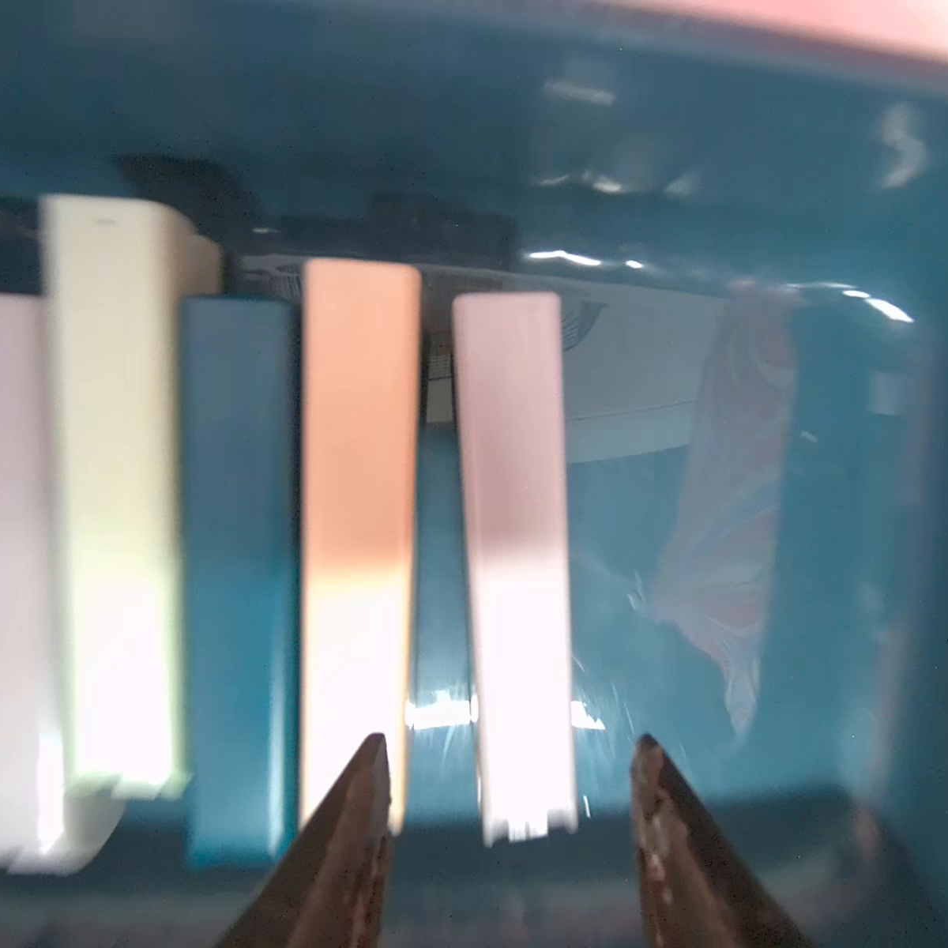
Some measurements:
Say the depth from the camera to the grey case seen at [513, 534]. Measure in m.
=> Its depth is about 0.139 m.
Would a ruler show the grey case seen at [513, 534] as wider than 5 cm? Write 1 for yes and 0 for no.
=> 0
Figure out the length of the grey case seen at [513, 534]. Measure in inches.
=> I make the grey case seen at [513, 534] about 5.5 in.
